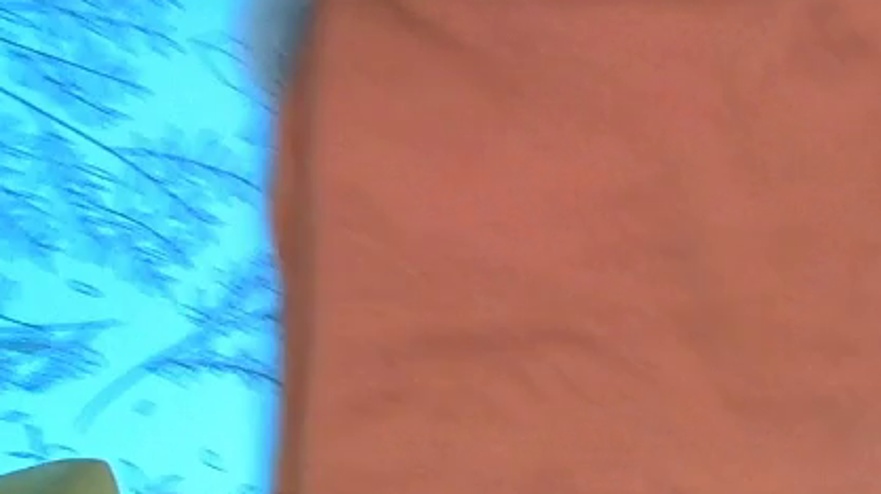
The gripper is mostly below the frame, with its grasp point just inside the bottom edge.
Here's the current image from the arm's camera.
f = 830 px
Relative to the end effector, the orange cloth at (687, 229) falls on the right.
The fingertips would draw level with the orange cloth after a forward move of 12.6 centimetres.
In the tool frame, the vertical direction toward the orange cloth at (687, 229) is down.
